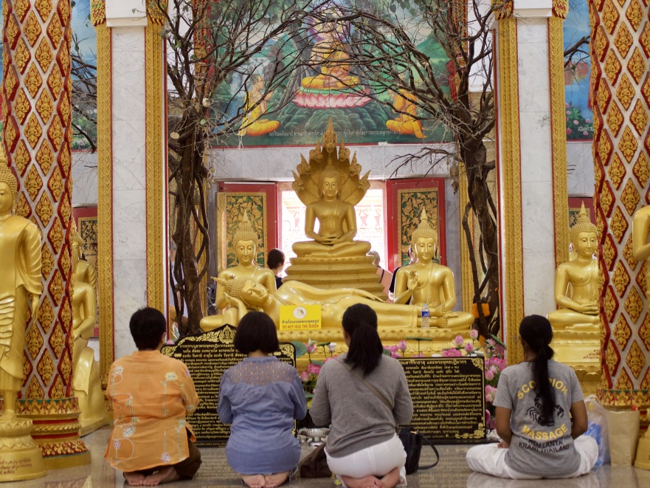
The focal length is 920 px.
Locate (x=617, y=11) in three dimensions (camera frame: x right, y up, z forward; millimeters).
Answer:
(2080, 1655, 6579)

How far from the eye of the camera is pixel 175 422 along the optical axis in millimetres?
5703

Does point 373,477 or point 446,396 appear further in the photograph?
point 446,396

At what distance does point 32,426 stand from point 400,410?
264 centimetres

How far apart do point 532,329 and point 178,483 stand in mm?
2397

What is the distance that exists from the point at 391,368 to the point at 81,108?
1135 cm

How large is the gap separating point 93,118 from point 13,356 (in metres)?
10.1

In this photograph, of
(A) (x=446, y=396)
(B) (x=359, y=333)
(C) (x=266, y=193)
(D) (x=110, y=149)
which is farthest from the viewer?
(C) (x=266, y=193)

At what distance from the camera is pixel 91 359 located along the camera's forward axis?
9029mm

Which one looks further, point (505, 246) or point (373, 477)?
point (505, 246)

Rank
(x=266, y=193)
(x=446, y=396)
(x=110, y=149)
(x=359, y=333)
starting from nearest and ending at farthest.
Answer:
(x=359, y=333), (x=446, y=396), (x=110, y=149), (x=266, y=193)

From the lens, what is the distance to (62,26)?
698cm

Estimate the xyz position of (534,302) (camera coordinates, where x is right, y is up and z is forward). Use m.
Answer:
(2.21, -0.62, 9.74)

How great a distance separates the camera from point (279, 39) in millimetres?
12828

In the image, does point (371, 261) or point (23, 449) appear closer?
point (23, 449)

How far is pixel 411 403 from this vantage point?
5.32m

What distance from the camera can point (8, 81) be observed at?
6.87 metres

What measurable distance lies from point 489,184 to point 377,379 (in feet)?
33.2

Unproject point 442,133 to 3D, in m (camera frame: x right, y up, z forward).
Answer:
(2.00, 1.89, 15.72)

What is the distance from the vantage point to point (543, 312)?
9.77 metres

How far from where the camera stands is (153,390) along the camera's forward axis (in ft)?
18.4

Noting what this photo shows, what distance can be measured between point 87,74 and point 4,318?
8883mm

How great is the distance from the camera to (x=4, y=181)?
6.32 meters
